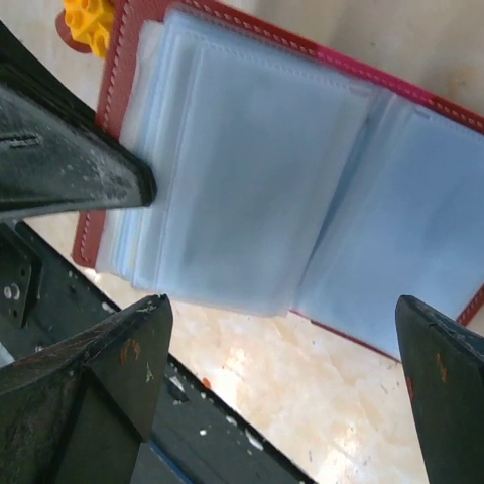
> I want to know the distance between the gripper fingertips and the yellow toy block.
~208 mm
